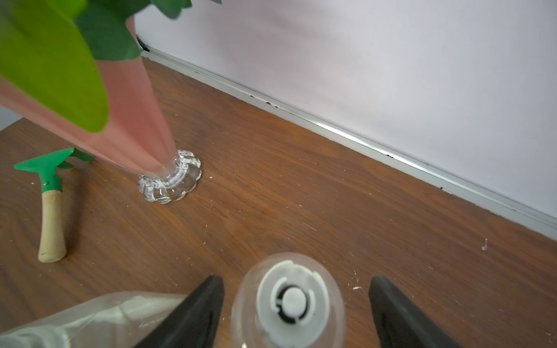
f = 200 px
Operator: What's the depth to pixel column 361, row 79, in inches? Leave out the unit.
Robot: 11.2
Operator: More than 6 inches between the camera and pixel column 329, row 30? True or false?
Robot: true
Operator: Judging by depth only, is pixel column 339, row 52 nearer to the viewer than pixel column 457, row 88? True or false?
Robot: false
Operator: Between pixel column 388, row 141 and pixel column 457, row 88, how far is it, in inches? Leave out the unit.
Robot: 4.5
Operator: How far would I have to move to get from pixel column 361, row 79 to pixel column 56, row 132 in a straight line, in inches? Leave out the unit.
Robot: 13.4
